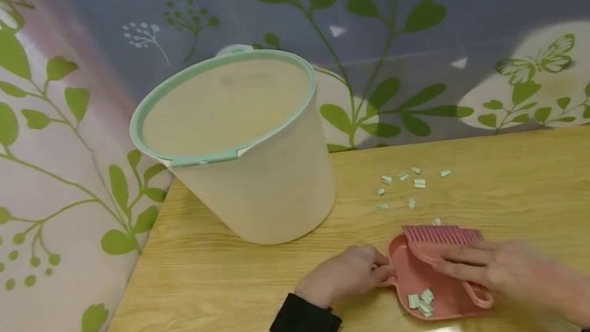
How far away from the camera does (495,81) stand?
0.563 meters

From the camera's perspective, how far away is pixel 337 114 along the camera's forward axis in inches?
26.64

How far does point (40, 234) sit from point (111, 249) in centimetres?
12.8

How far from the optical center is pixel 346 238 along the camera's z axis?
0.619 meters

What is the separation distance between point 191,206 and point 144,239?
0.348 ft

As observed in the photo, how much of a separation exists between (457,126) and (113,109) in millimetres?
629

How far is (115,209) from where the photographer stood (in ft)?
2.178

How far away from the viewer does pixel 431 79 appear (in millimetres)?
576

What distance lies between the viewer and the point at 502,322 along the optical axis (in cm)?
46.8

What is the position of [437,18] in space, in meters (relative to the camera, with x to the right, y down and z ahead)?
(0.202, -0.232, 0.482)

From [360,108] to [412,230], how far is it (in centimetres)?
25.8

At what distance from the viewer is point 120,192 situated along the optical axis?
2.259 feet

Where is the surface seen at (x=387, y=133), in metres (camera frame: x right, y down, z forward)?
(0.183, -0.072, 0.704)

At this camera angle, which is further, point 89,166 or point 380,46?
point 89,166

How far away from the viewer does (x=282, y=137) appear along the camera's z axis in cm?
44.1

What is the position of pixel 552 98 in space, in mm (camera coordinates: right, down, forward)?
(448, -130, 585)

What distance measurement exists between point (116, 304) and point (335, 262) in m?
0.393

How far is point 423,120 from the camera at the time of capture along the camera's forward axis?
66.6 cm

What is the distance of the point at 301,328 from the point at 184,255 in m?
0.329
